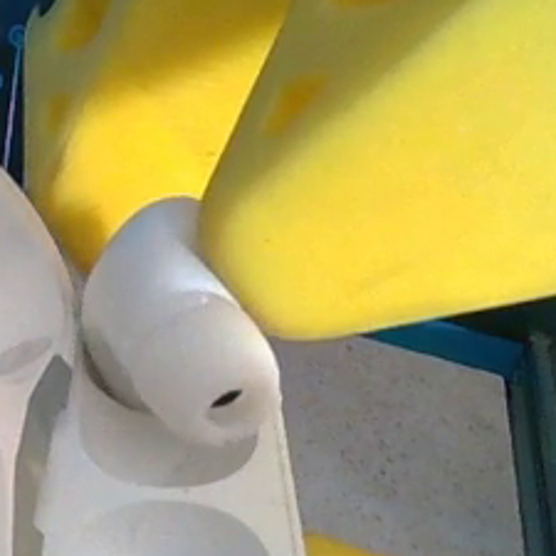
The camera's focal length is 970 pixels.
Quick one: the white earbud at x=179, y=332 narrower than 30 millimeters? Reply YES or NO.
YES

Which way must the white earbud at x=179, y=332 move to be centred horizontally in the photo, right or left?
right

